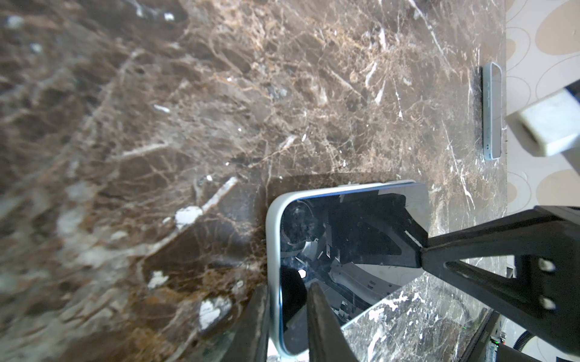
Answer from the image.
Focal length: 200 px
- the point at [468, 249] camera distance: 14.3 cm.
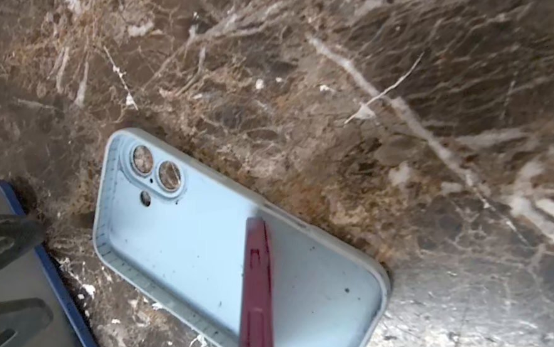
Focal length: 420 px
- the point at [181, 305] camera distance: 21.4 cm.
